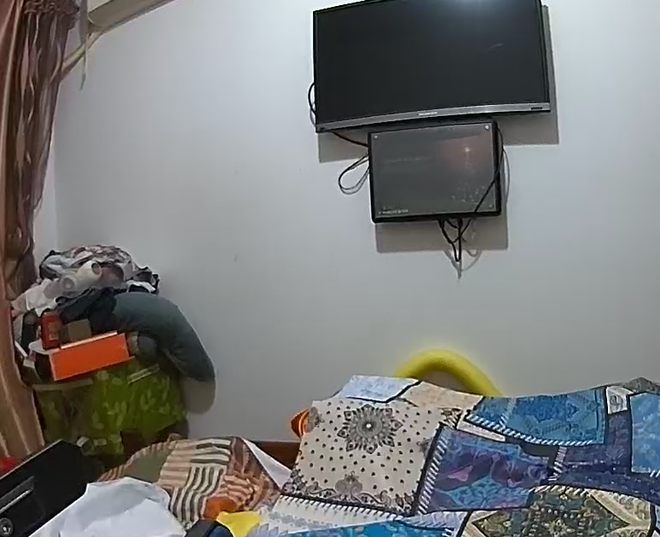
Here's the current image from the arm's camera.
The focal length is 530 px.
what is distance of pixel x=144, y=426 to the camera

174.1 centimetres

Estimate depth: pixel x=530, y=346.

155.2 centimetres

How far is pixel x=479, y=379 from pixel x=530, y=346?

19.8 centimetres

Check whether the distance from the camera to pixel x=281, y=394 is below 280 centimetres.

yes

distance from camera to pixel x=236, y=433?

197.5 centimetres

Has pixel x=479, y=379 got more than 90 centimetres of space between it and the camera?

yes

